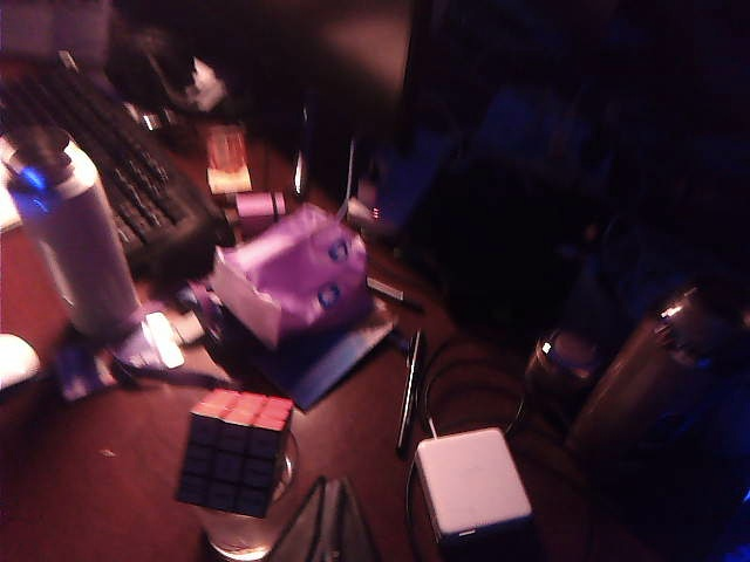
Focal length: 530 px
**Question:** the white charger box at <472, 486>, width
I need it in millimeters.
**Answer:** approx. 81mm

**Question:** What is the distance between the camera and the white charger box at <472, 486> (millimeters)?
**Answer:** approx. 440mm

